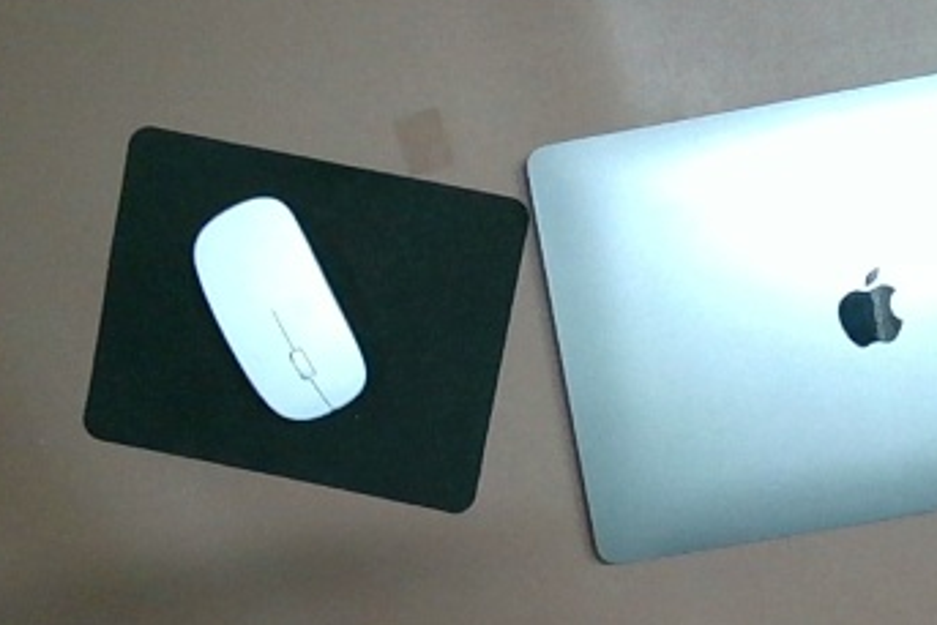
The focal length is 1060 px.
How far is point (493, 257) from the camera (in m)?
0.530
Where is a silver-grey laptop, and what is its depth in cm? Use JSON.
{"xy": [880, 301], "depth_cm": 52.1}
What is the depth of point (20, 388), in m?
0.548
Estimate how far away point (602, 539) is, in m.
0.539
